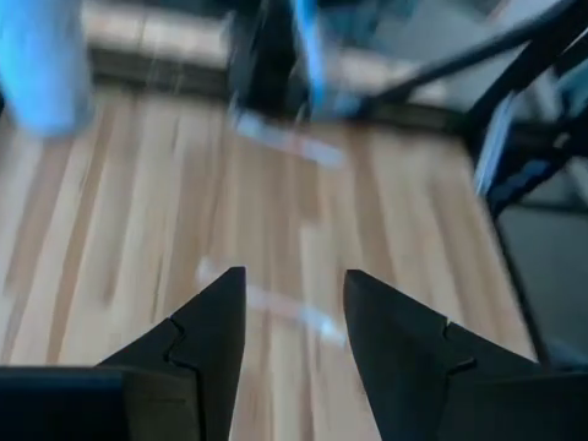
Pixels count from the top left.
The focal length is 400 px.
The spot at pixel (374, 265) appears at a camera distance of 55 cm.
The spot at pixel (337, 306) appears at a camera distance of 50 cm.
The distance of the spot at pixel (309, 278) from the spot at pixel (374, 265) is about 10 cm.
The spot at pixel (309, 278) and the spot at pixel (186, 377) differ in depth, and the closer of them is the spot at pixel (186, 377).
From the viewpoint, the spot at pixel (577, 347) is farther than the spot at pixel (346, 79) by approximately 94 cm.
